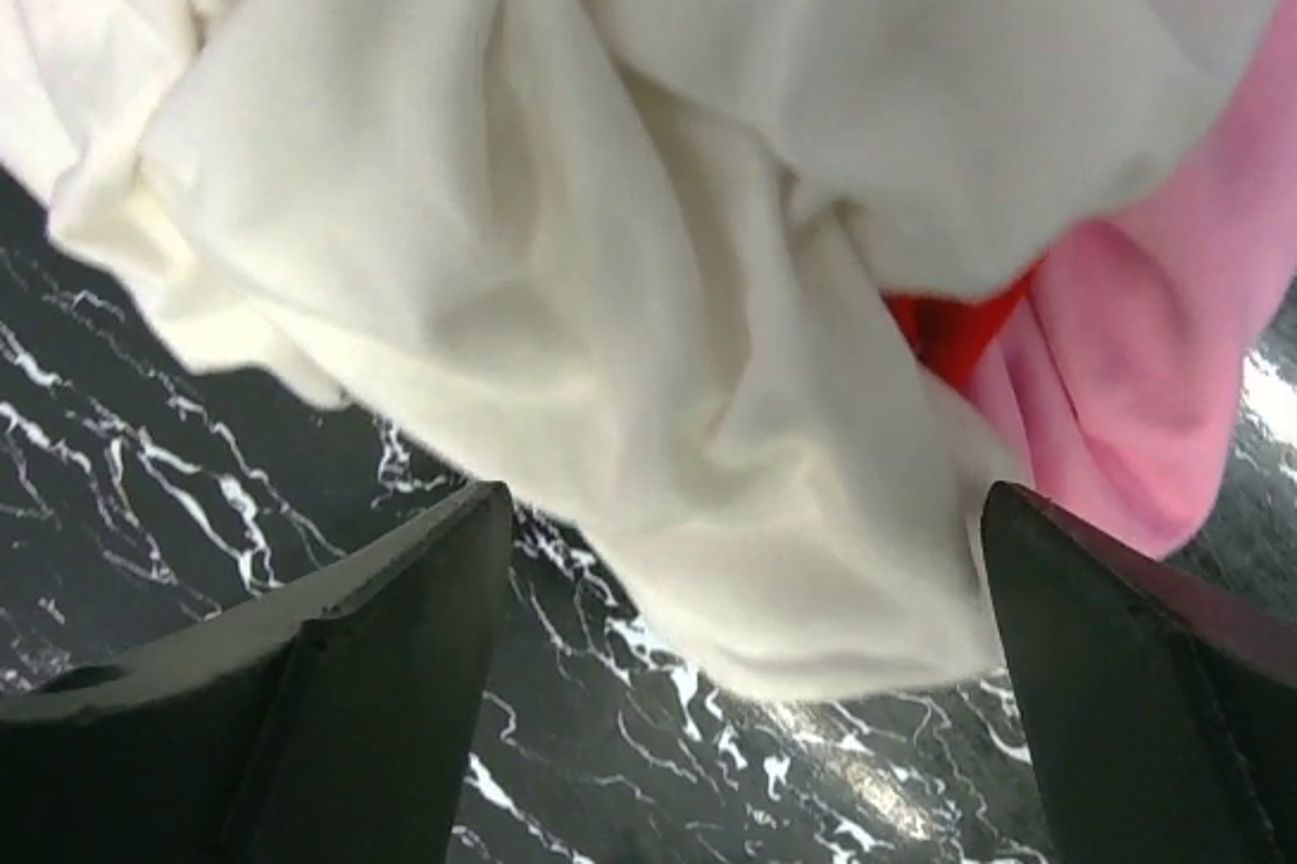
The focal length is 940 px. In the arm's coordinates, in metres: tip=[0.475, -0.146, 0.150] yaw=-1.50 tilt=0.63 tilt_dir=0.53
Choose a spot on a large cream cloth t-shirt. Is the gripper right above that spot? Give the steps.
Large cream cloth t-shirt: at (531, 127)
Spot straight below the gripper: (756, 490)
Error right in the picture ≈ -0.027 m
Error up in the picture ≈ 0.059 m
Picture right, in the arm's axes = (cos(yaw), sin(yaw)) = (cos(-1.50), sin(-1.50)) = (0.071, -0.997)
Picture up, in the arm's axes = (-sin(yaw), cos(yaw)) = (0.997, 0.071)
Move = error right × picture right + error up × picture up = -0.027 × (0.071, -0.997) + 0.059 × (0.997, 0.071) = (0.057, 0.031) m
New position = tip + move = (0.475, -0.146) + (0.057, 0.031) = (0.532, -0.115) m
Distance to move = √(0.057² + 0.031²) = 0.065 m
Lined up (within 0.02 m)? 0.065 ≥ 0.02, so no
